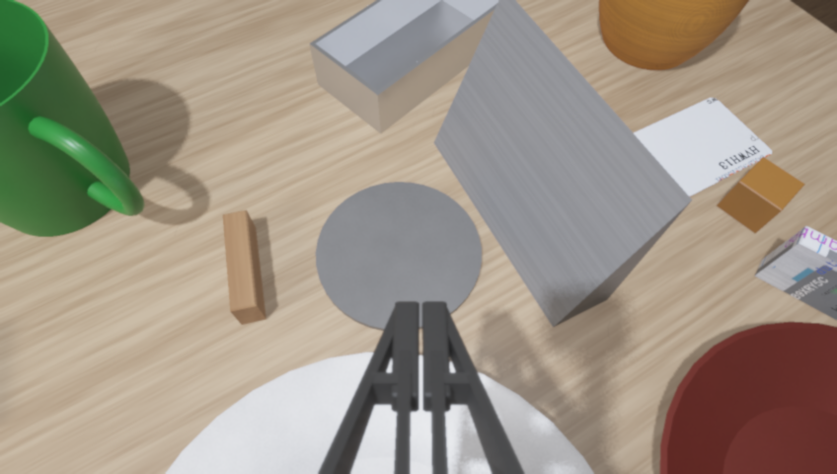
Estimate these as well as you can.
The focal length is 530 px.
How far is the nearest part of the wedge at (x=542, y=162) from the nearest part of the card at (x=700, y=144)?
~67 millimetres.

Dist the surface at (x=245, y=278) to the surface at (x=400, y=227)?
~88 millimetres.

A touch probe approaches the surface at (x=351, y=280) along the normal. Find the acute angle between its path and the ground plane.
~90 deg.

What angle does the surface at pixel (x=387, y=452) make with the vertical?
~70 deg.

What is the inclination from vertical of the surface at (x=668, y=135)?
~90 deg.

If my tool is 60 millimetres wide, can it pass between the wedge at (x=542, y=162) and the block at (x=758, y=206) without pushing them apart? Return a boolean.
True

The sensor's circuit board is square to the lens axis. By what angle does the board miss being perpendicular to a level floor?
~61 deg.

